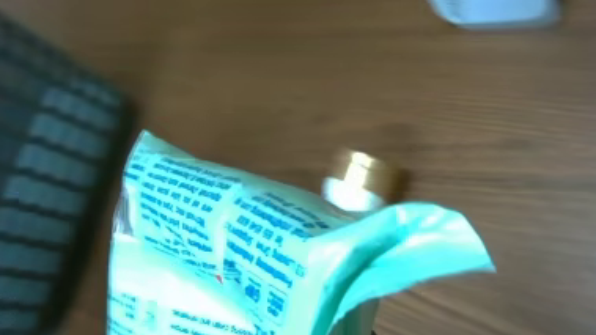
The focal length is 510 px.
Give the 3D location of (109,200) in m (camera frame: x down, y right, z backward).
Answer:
(0.042, -0.241, -0.661)

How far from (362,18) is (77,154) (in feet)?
1.20

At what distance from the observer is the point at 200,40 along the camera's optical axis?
656 mm

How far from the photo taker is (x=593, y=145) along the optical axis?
12.79 inches

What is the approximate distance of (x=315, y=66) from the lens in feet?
1.67

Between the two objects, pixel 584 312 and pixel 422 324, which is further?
pixel 422 324

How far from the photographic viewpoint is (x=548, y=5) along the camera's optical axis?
0.36 metres

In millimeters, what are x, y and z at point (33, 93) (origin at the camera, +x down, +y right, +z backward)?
(-80, -284, -558)

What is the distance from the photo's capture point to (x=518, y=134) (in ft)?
1.18

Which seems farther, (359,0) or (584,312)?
(359,0)

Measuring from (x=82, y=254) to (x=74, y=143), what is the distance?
5.54 inches

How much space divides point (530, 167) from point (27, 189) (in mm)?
510

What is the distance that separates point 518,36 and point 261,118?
0.26 metres

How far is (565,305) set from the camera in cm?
30.5

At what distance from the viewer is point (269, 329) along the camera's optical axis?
79 mm

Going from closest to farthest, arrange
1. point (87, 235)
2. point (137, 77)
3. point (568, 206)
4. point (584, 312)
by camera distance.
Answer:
point (584, 312)
point (568, 206)
point (87, 235)
point (137, 77)

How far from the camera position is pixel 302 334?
0.07 meters

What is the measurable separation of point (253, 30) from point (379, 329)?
370mm

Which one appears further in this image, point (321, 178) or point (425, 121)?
point (321, 178)

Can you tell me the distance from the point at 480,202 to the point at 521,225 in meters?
0.03

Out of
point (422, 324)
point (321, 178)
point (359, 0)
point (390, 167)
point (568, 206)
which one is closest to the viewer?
point (568, 206)

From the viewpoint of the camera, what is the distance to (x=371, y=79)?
45.9 cm

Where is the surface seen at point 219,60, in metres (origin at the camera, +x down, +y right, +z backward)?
(-0.128, -0.093, -0.615)
